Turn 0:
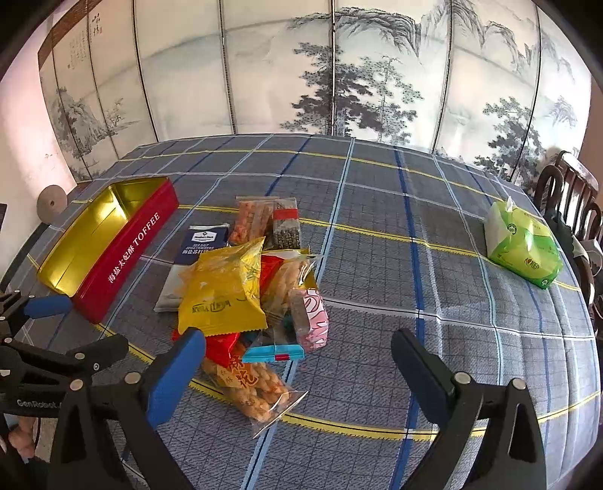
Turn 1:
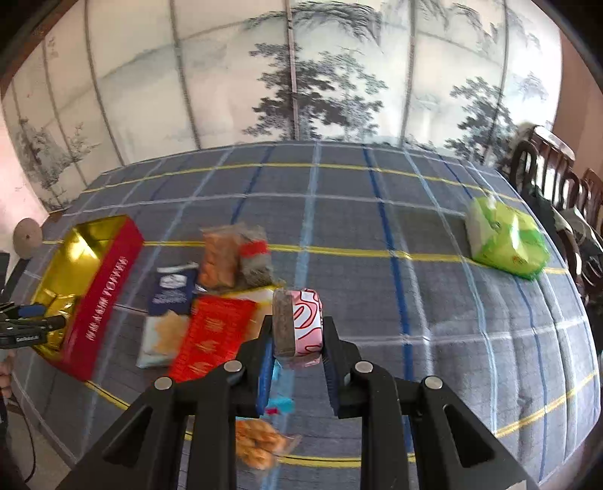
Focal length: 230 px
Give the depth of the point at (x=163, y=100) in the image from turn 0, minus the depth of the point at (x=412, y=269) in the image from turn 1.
611mm.
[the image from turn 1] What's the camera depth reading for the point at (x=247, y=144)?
508mm.
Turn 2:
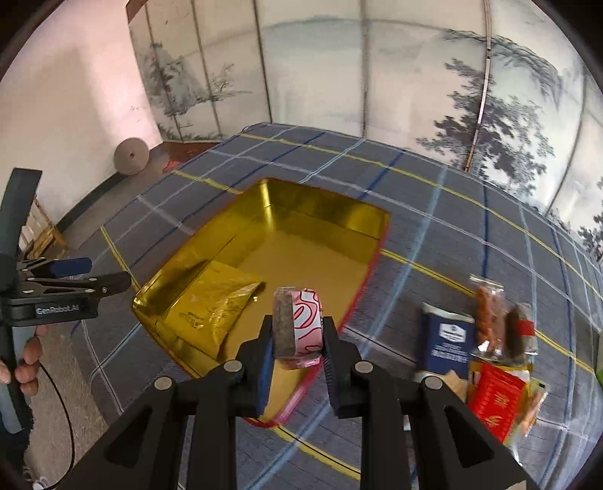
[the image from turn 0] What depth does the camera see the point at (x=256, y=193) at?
340mm.
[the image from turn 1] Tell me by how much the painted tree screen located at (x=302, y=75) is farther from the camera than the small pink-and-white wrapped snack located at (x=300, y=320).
584mm.
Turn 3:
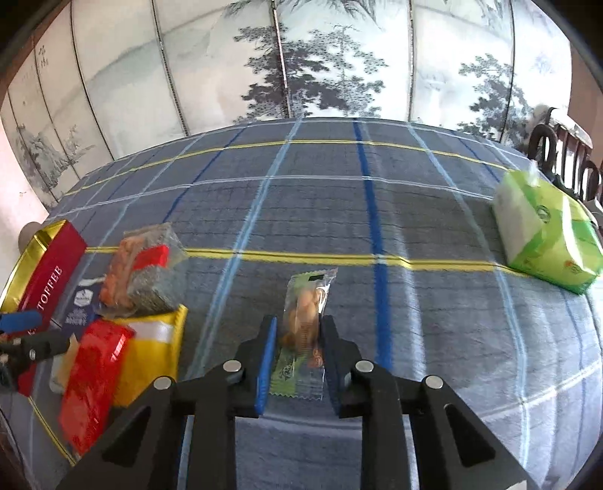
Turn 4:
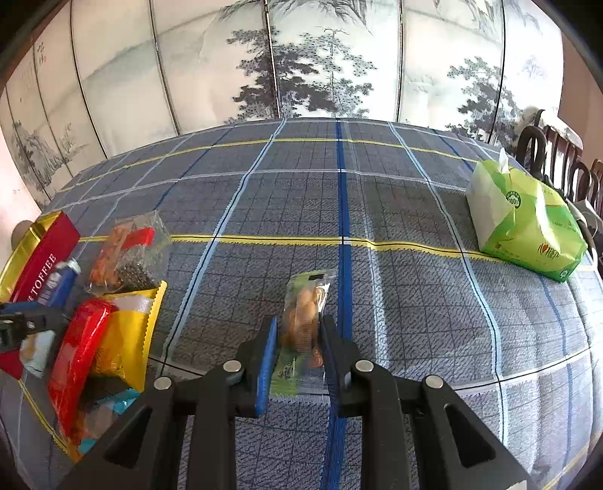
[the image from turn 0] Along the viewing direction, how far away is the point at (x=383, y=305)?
206mm.
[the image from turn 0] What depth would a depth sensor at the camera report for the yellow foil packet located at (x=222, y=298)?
162mm.
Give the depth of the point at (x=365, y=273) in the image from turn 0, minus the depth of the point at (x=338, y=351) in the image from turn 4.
148mm.
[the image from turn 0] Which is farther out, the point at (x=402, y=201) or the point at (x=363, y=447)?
The point at (x=402, y=201).
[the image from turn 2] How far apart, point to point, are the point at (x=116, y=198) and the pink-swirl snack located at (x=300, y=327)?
2676mm.
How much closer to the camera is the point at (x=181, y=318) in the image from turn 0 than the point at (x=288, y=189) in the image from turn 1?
199mm.
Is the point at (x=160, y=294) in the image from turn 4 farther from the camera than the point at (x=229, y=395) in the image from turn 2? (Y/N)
Y.
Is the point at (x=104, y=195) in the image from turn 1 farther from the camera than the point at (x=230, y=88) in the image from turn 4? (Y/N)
N.
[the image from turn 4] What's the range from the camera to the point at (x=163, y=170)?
303mm.
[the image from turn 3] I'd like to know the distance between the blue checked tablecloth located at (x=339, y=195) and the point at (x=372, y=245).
68mm.
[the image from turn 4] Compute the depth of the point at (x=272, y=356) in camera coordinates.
88mm.
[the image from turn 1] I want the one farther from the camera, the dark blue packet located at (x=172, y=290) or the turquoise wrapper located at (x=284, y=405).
The dark blue packet.
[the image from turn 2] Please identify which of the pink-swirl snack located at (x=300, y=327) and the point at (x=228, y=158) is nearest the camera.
The pink-swirl snack located at (x=300, y=327).
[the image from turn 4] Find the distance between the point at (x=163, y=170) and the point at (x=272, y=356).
345mm.
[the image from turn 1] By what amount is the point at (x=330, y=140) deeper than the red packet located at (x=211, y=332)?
733mm.
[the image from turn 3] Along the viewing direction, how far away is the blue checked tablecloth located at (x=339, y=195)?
208mm.
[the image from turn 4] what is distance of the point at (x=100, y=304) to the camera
117mm.
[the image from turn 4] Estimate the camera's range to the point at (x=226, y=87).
692mm.
